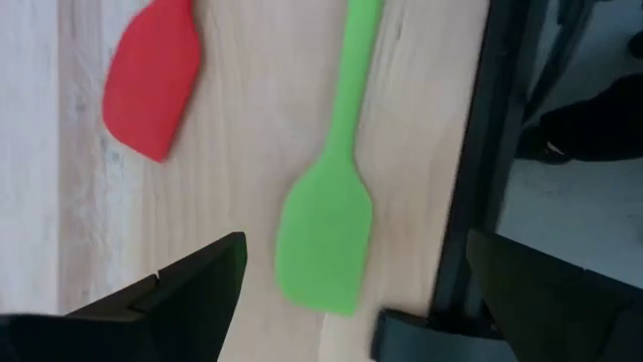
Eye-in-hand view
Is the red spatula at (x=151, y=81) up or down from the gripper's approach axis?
up
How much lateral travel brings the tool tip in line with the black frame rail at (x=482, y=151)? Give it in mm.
right 46 millimeters
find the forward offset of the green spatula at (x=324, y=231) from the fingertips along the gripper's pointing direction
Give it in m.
0.019 meters
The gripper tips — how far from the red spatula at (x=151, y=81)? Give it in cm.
10.5 centimeters
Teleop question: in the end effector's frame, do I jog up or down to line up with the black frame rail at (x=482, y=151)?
up
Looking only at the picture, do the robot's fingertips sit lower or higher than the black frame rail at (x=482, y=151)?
lower
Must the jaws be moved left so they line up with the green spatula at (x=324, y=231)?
yes
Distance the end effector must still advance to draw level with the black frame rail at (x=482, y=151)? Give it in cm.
1.6 centimeters
